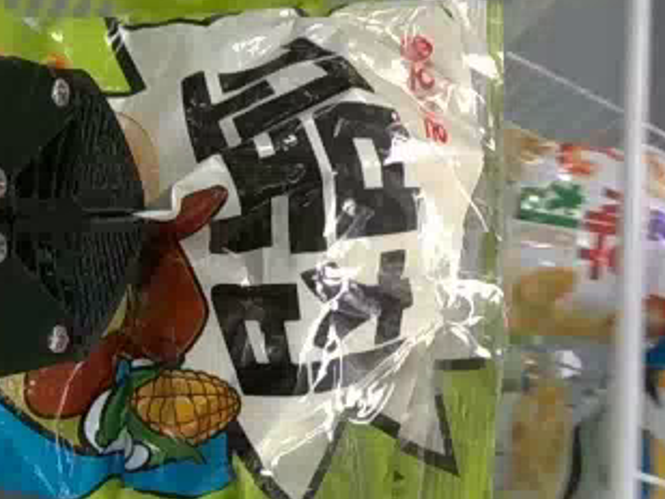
The estimated distance from the surface at [235, 355] to the surface at [545, 416] is 44.7 centimetres.
The depth of the surface at [605, 426] is 54.0 centimetres.
The distance from the camera to the surface at [321, 407] comes out to 18.9 centimetres.
The surface at [235, 355] has a depth from the camera of 18.8 centimetres.
The range from the camera to the surface at [653, 340] is 60.4 centimetres.
From the camera's viewpoint, the closer of the surface at [545, 416] and the surface at [638, 170] is the surface at [638, 170].
